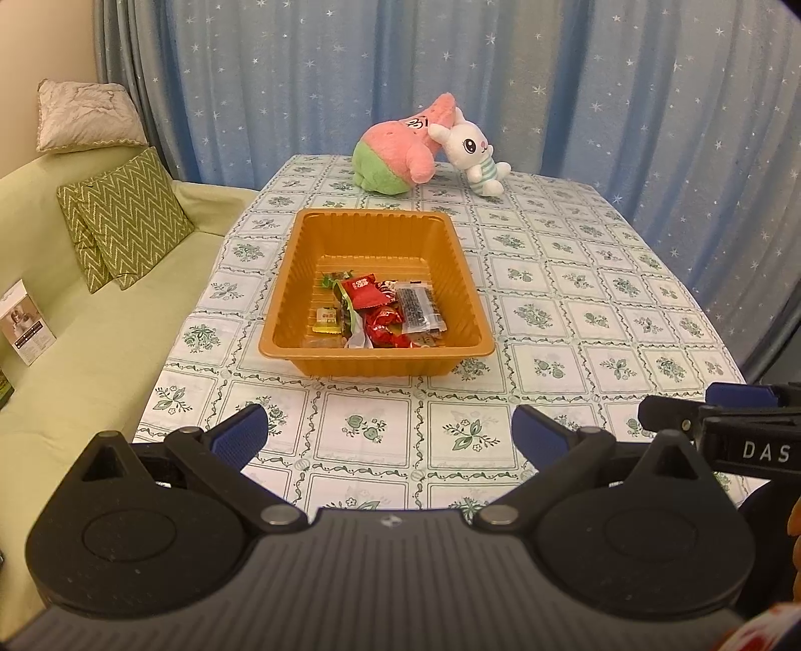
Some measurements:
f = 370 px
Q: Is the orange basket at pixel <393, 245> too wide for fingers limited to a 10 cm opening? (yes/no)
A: Yes
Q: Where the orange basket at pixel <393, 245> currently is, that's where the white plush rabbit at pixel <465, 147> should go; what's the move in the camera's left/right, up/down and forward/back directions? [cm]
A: Left by 13.7 cm, then down by 21.4 cm, then back by 11.2 cm
